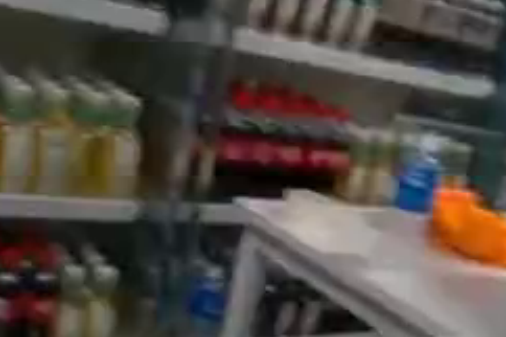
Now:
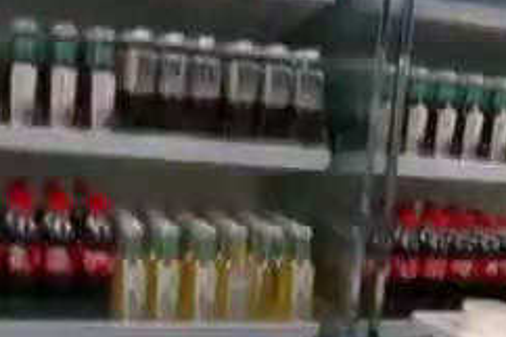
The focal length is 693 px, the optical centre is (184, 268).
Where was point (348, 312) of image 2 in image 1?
[170, 192]
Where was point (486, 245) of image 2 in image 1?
[313, 133]
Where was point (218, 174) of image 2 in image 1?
[40, 26]
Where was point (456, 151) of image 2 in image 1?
[296, 31]
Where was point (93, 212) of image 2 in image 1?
out of view
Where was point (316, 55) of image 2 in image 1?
out of view
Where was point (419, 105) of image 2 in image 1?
out of view
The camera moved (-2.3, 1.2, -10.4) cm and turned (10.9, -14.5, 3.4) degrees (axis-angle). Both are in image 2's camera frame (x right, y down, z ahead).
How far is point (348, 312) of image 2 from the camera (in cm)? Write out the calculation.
Match in image 1: (170, 192)
Lens distortion: small
Without the rotation = (170, 192) rotated by (-10.9, 14.5, -3.4) degrees = (348, 320)
Disparity in y = 320 - 312 = 8 px, too small to triangulate
Estimated depth ≈ 136.9 cm
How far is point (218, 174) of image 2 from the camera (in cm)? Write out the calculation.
Match in image 1: (40, 26)
Lens distortion: small
Without the rotation = (40, 26) rotated by (-10.9, 14.5, -3.4) degrees = (211, 174)
Disparity in x = 211 - 218 = -7 px, too small to triangulate
Estimated depth ≈ 168.4 cm
